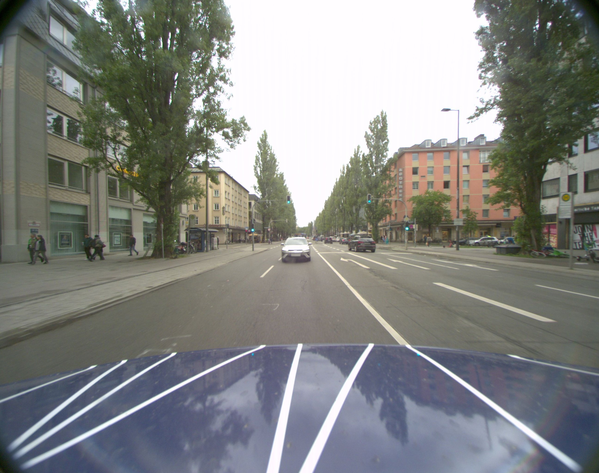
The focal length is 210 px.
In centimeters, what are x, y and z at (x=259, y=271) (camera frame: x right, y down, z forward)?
(-201, 159, 1022)

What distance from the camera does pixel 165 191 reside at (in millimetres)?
15173

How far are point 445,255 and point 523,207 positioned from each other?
5.83m

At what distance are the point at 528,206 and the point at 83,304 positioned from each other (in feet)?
77.9

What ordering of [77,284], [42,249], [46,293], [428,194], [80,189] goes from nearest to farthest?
[46,293] < [77,284] < [42,249] < [80,189] < [428,194]

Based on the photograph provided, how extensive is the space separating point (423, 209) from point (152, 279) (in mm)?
36708

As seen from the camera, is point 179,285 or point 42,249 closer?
point 179,285

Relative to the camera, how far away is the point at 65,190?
15.5 m

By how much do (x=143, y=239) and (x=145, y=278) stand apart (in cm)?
1768

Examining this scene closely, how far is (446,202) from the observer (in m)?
41.6

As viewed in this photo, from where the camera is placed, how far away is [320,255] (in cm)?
1779

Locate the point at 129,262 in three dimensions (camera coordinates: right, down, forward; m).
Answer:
(-11.52, 1.56, 14.21)

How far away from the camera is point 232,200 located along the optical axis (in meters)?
51.7

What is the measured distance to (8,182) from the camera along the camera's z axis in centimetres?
1272

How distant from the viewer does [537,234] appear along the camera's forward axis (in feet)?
47.4

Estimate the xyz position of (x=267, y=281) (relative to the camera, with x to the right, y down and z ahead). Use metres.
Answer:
(-1.28, 1.61, 7.98)

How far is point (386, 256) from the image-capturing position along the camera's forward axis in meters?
16.7

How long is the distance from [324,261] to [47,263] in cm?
1639

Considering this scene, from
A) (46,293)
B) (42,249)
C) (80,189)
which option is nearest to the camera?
(46,293)

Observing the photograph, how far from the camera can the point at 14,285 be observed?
299 inches

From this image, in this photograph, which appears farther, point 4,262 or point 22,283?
point 4,262

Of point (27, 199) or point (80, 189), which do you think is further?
point (80, 189)

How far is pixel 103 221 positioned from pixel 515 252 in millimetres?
33107
